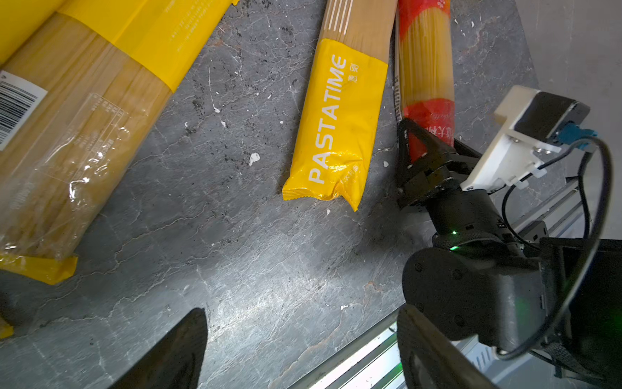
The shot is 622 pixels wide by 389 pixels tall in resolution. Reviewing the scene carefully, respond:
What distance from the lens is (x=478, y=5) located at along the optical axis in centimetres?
42.5

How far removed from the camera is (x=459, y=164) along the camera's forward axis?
9.18 inches

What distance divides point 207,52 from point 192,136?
7.4 centimetres

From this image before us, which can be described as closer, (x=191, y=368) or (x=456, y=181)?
(x=191, y=368)

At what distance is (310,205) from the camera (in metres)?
0.24

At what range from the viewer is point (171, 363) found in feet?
0.24

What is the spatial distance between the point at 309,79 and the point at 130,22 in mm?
156

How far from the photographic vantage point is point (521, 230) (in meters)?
0.41

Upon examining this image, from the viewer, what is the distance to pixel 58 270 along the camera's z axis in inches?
5.52

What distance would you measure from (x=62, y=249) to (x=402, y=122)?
0.32 m

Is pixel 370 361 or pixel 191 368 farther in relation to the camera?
pixel 370 361

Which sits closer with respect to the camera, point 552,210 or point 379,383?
point 379,383

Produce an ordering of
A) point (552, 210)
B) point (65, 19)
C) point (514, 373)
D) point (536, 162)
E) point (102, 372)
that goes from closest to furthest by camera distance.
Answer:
point (65, 19)
point (102, 372)
point (536, 162)
point (514, 373)
point (552, 210)

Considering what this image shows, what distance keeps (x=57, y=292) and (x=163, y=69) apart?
0.16 metres

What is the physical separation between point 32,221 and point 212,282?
0.370 ft

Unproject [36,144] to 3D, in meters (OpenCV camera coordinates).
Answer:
(-0.157, -0.027, 0.130)

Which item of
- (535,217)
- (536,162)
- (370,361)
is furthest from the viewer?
(535,217)

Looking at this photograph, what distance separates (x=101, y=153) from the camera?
14.9 centimetres

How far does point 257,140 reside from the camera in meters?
0.22

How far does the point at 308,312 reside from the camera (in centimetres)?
22.8

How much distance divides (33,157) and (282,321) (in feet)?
0.66

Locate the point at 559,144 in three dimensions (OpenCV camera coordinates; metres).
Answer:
(0.182, -0.034, 0.179)

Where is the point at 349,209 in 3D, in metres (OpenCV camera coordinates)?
(0.042, 0.014, 0.260)
